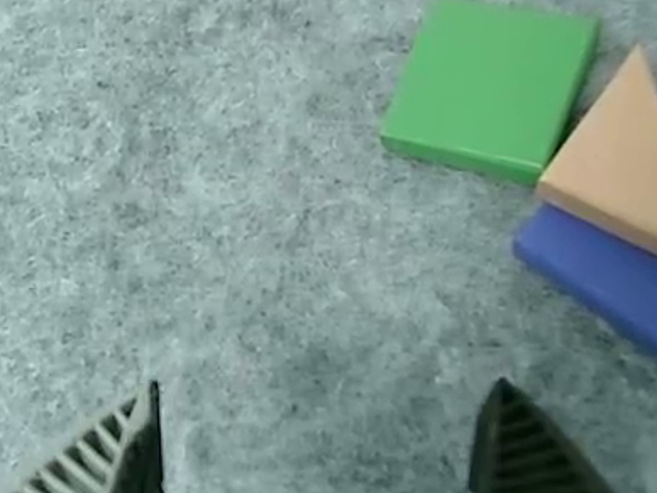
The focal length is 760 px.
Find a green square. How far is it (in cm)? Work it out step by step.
Location: (488, 85)
Edges: (406, 64), (570, 104)
Span in pixels = √((570 − 406)² + (104 − 64)²) = 169 px
Physical span ≈ 3.5 cm
Distance = focal length × physical span ÷ span in pixels = 760 × 3.5 ÷ 169 = 15.7 cm
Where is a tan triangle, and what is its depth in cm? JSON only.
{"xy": [620, 173], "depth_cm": 14.2}
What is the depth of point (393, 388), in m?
0.154
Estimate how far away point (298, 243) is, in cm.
17.1
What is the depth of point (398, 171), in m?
0.170
